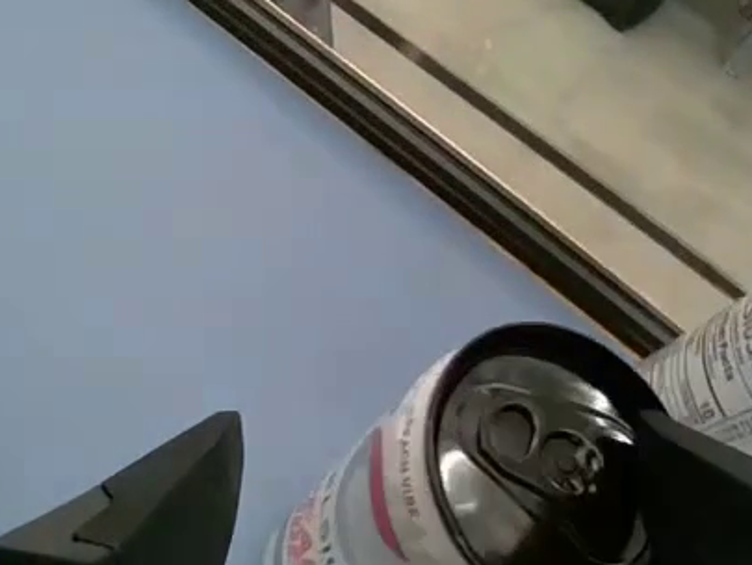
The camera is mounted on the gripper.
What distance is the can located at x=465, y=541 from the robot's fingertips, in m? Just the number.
0.020
